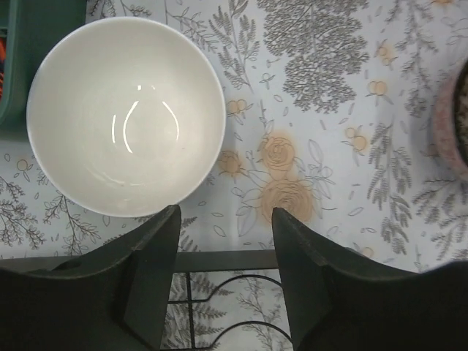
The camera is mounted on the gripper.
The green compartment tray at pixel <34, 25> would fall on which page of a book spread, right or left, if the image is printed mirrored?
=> right
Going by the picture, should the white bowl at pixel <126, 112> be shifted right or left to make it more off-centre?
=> left
